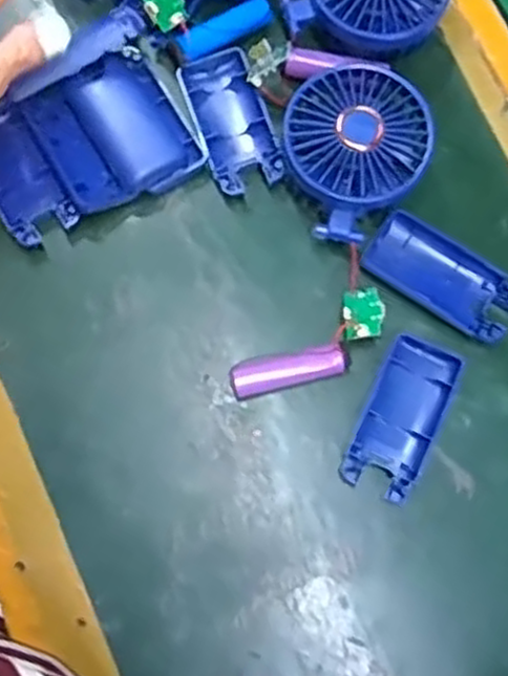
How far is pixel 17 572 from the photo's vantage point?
0.42m

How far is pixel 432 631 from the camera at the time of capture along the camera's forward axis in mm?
437

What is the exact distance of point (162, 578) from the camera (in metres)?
0.43

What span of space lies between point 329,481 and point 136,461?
0.11 metres

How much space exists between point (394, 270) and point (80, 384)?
20.2 centimetres

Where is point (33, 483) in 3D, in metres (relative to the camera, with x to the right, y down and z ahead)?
(-0.126, 0.083, 0.438)

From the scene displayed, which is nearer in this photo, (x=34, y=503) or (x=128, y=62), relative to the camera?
(x=34, y=503)

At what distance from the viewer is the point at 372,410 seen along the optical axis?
0.45 meters

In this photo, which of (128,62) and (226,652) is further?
(128,62)

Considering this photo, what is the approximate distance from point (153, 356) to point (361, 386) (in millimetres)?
125

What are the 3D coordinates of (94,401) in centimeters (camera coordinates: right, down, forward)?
(-9.3, 3.8, 45.1)

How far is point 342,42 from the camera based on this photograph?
1.613 ft

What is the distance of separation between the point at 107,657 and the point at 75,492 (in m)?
0.09

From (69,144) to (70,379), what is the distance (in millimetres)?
149

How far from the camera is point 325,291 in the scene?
483 mm

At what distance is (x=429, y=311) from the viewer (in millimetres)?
482

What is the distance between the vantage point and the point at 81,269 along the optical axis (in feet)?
1.56

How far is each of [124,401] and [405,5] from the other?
296 mm

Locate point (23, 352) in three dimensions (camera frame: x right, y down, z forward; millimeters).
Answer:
(-138, 9, 459)

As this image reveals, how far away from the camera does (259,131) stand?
491mm

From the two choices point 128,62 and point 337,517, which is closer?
point 337,517
